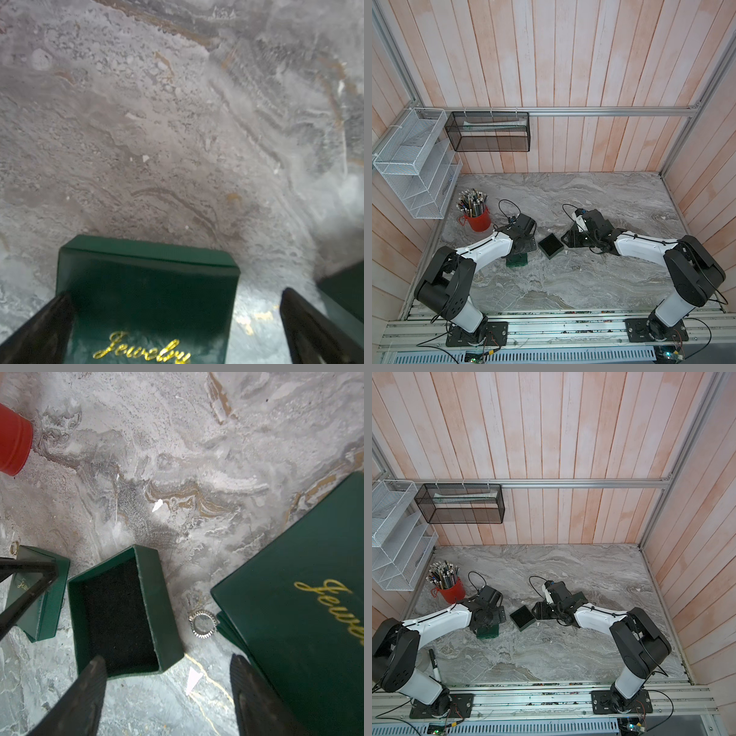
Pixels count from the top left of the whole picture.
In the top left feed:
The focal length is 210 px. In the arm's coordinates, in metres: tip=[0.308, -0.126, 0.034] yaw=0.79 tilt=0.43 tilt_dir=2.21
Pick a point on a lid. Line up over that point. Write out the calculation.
Lid: at (147, 290)
Spot straight below the gripper: (175, 299)
Offset right in the picture ≈ -0.013 m
Offset up in the picture ≈ 0.006 m
Picture right, in the arm's axes = (cos(yaw), sin(yaw)) = (cos(0.79), sin(0.79)) = (0.704, 0.710)
Picture up, in the arm's axes = (-sin(yaw), cos(yaw)) = (-0.710, 0.704)
Move = offset right * picture right + offset up * picture up = -0.013 * (0.704, 0.710) + 0.006 * (-0.710, 0.704) = (-0.013, -0.005) m
New position = tip + move = (0.308, -0.126) + (-0.013, -0.005) = (0.295, -0.131) m
Distance to move = sqrt((-0.013)^2 + (-0.005)^2) = 0.014 m
Lined up before the move (within 0.02 m)? 0.014 < 0.02, so yes
